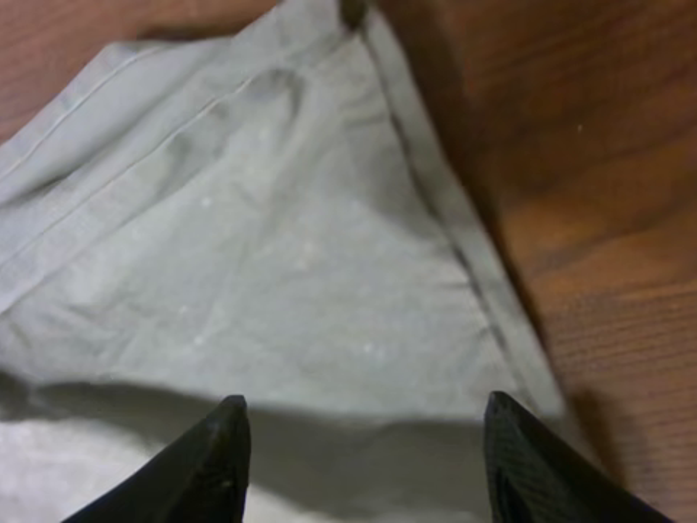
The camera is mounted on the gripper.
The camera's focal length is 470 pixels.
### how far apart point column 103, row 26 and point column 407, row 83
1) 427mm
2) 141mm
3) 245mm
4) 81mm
2

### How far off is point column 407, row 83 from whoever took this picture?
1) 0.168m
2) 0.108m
1

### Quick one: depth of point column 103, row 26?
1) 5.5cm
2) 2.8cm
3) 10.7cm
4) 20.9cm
4

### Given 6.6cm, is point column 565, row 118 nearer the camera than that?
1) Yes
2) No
2

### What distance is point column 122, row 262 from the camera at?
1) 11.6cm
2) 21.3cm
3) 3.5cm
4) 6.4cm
2

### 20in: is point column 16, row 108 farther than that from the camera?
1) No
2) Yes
1

